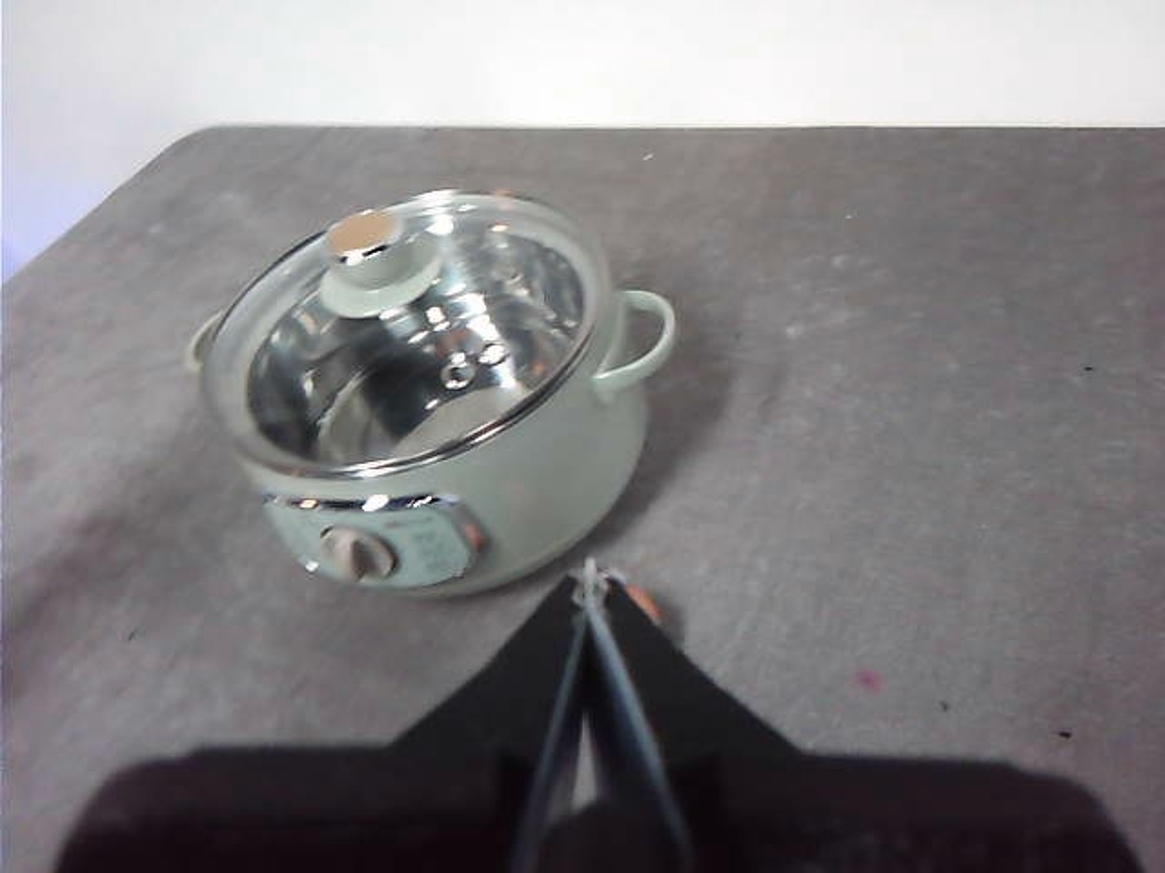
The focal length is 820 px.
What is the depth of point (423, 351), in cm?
55.2
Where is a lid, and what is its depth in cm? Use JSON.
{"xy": [410, 328], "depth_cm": 54.1}
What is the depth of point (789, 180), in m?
0.71
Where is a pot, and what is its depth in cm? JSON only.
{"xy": [423, 386], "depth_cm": 56.0}
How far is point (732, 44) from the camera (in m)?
0.73
